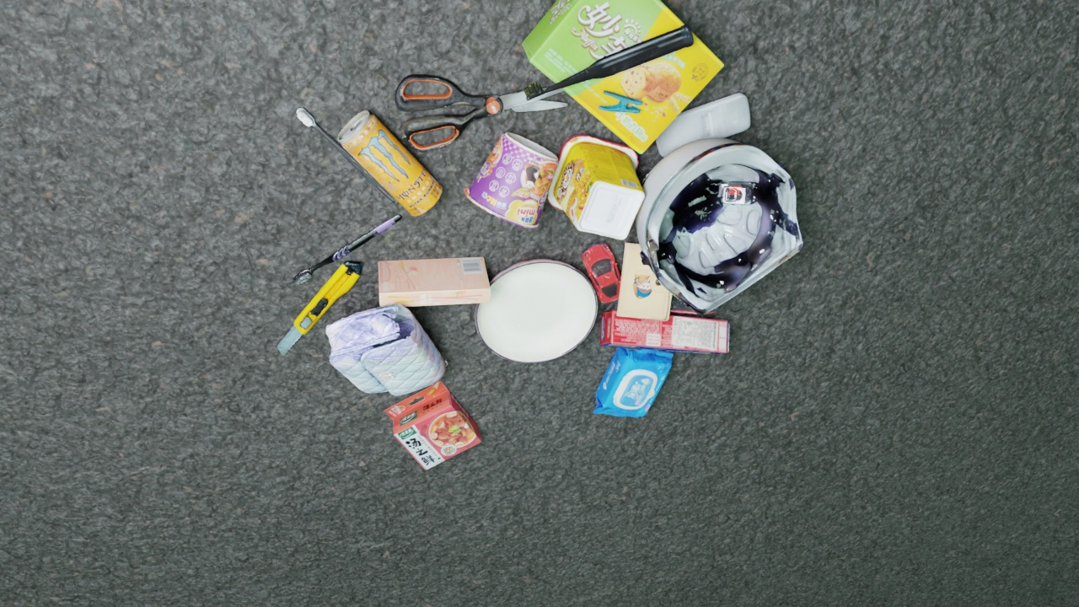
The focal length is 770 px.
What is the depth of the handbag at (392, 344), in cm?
113.7
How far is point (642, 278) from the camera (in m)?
1.174
